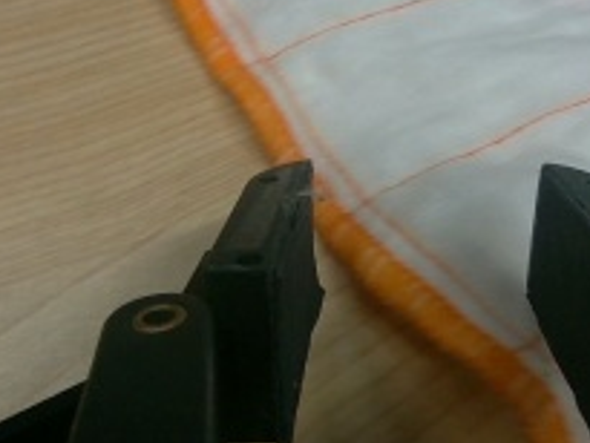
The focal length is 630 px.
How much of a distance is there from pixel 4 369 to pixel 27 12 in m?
0.086

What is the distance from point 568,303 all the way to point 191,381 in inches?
2.12

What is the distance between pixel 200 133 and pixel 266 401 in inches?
3.00

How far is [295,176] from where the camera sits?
97mm

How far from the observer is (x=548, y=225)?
93 millimetres

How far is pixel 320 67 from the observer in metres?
0.148

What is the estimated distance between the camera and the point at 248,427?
8.0 cm

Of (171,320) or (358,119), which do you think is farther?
(358,119)

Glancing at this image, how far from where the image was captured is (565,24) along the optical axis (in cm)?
15.5

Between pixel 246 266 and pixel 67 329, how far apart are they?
5.9cm

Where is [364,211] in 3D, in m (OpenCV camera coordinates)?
(0.015, -0.002, 0.131)

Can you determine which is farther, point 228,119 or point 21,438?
point 228,119

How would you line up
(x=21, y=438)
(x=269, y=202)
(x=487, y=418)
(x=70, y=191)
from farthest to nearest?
(x=70, y=191), (x=487, y=418), (x=269, y=202), (x=21, y=438)

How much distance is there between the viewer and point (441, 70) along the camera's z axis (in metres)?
0.148

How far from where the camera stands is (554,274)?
0.297ft

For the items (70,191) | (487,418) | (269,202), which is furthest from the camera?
(70,191)

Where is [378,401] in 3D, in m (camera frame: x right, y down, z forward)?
(0.015, 0.033, 0.114)

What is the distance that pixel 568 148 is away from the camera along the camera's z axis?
0.453 ft

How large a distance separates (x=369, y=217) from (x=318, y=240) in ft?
0.039

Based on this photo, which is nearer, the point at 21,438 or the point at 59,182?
the point at 21,438

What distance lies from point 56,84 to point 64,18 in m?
0.020

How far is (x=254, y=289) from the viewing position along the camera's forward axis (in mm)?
75

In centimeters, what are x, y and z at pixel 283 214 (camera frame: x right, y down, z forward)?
(-0.1, -0.1, 8.5)
